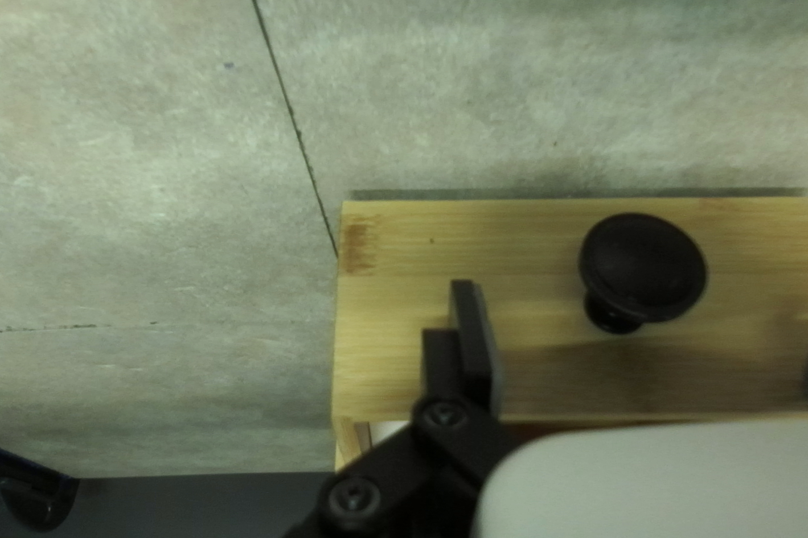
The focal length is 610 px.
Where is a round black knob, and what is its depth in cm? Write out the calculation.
Pixel: (642, 262)
Endpoints: (586, 285), (698, 249)
Span in pixels = sqrt((698 - 586)^2 + (285 - 249)^2) = 118 px
Physical span ≈ 3.1 cm
Distance = focal length * physical span / span in pixels = 610 * 3.1 / 118 = 16.0 cm
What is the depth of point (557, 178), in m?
0.193
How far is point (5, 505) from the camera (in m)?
0.485
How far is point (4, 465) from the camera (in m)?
0.476
